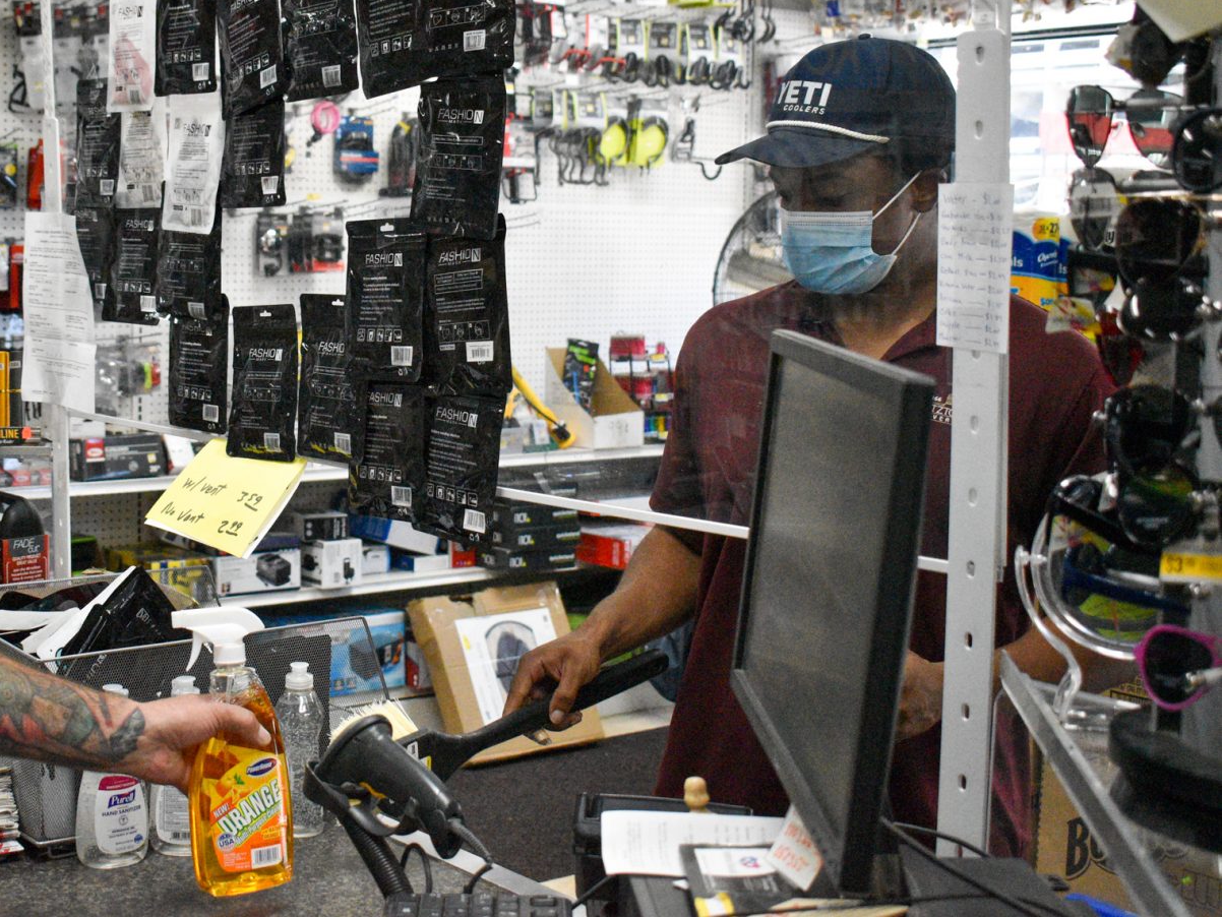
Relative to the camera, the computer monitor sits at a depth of 1.55 m.
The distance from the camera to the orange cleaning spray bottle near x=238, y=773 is 2.00 m.
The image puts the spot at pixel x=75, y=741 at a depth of 1.94 m.
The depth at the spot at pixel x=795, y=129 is 2.01 m.
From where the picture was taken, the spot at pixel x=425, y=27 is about 2.24 m away.
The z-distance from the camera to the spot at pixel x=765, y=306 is 2.09 m.
